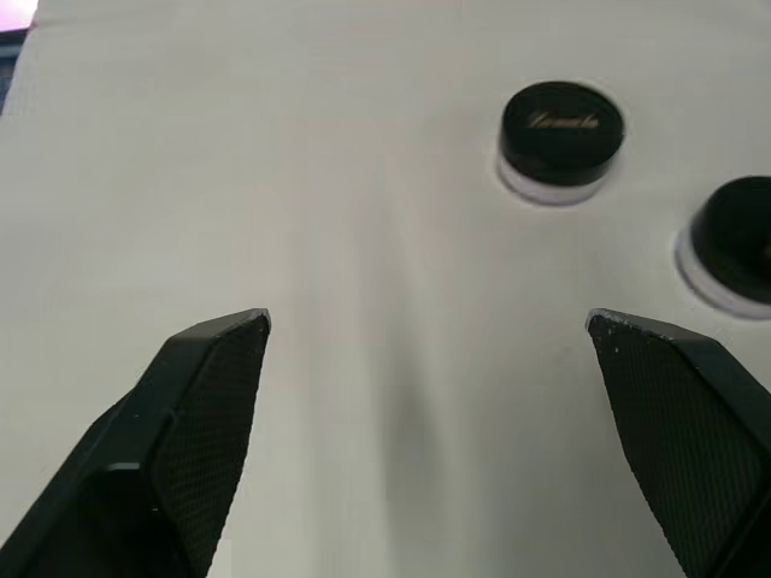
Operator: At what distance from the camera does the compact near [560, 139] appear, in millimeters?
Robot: 196
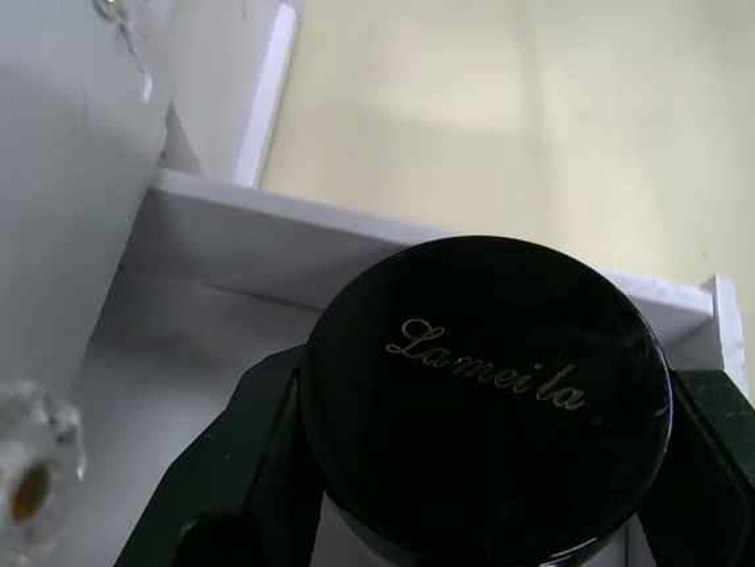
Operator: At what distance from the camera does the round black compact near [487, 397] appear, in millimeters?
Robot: 68
